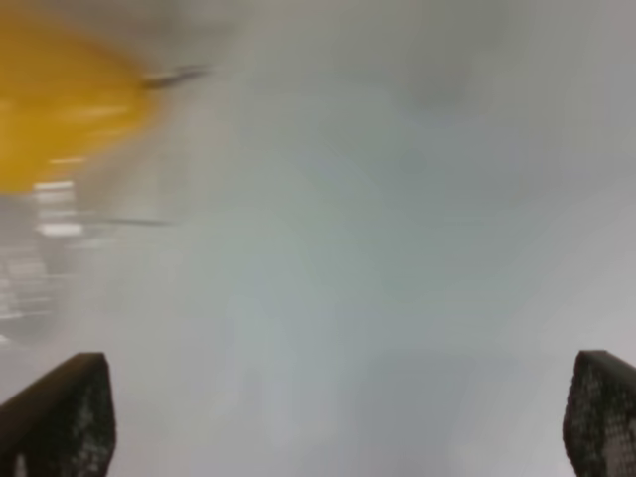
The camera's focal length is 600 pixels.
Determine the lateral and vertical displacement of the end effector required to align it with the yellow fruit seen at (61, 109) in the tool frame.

10.4 cm left and 3.2 cm up to line up with the yellow fruit seen at (61, 109).

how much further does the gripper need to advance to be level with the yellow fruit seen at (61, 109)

Around 14.0 cm to go.

